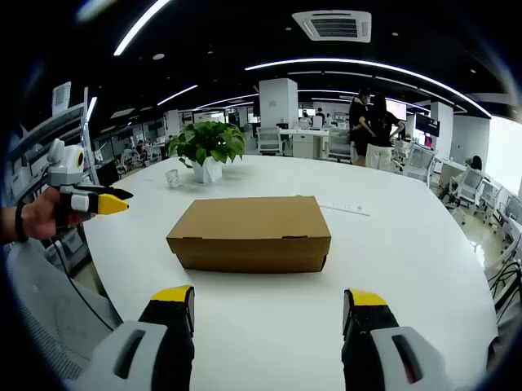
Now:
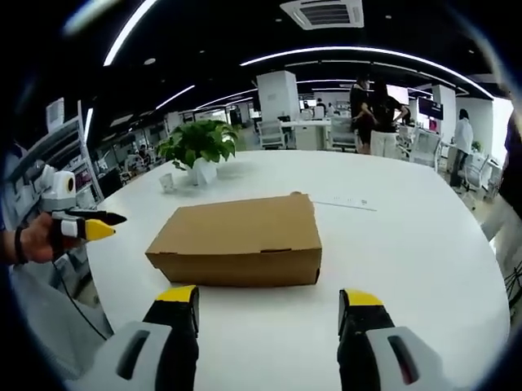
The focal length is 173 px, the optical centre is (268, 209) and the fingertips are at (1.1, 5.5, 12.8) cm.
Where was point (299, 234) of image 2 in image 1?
[310, 225]
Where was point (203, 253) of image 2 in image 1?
[227, 238]
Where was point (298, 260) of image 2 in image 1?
[310, 246]
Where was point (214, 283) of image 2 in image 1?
[227, 269]
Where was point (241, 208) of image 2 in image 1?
[256, 202]
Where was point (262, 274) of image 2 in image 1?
[276, 259]
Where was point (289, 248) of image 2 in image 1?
[305, 236]
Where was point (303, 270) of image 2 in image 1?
[313, 257]
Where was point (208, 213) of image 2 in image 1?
[225, 205]
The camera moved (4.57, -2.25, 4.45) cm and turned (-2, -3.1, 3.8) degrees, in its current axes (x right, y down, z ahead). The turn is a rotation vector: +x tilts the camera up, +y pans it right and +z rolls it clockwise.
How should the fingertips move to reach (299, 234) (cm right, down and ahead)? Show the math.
Match in image 1: (310, 225)
Lens distortion: small
Corrected for the turn = (310, 225) rotated by (2, 3.1, -3.8) degrees = (321, 216)
Disparity in x = 321 - 299 = 22 px
Pixels from centre = 321 - 268 = 53 px
Depth = (focal length * move right - pixels from centre * move ahead) / disparity = (173 * 4.57 - 53 * 4.45) / 22 = (790.61 - 235.85) / 22 = 554.76 / 22 = 25.2 cm
Right of the camera = (x - centre x) * depth / focal length = (299 - 268) * 25.2 / 173 = 4.5 cm
Down from the camera = (y - centre y) * depth / focal length = (234 - 209) * 25.2 / 173 = 3.6 cm
Offset = (right, down, depth) - fingertips = (4.5, 3.6, 25.2) - (1.1, 5.5, 12.8) = (3.4, -1.9, 12.4) cm
Between the fingers? no
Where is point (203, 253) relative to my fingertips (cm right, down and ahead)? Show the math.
Match in image 1: (227, 238)
Lens distortion: too large to triangulate
Estimated depth: about 23.3 cm
Right of the camera: about -9.4 cm
Down from the camera: about 6.5 cm
Offset = (right, down, depth) - fingertips = (-9.4, 6.5, 23.3) - (1.1, 5.5, 12.8) = (-10.5, 1.0, 10.5) cm
Between the fingers? no
